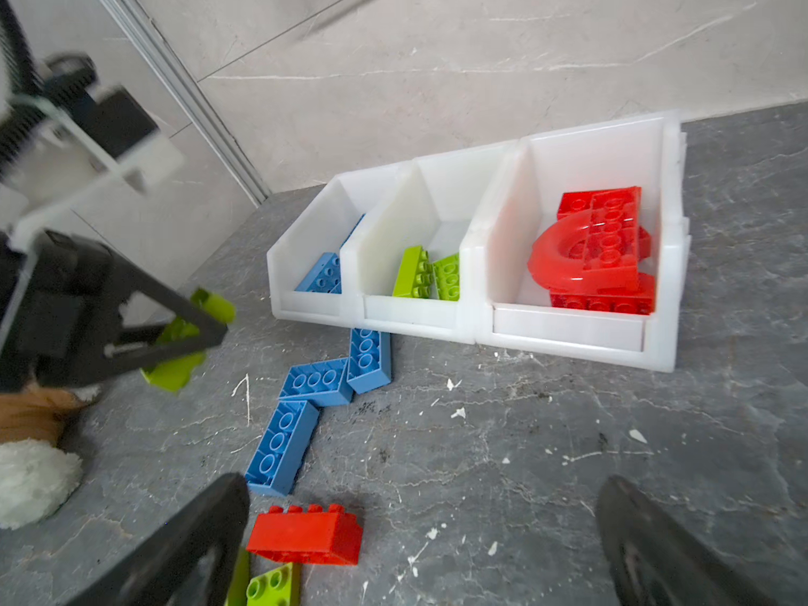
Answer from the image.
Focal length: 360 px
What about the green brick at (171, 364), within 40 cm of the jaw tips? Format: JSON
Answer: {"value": true}
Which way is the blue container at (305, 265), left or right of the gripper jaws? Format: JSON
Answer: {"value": "left"}
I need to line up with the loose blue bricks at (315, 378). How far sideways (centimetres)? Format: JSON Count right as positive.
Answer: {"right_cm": -9.2}
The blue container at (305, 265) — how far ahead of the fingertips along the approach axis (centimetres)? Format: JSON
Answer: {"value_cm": 32.1}
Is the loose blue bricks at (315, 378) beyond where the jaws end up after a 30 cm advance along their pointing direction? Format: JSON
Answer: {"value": false}
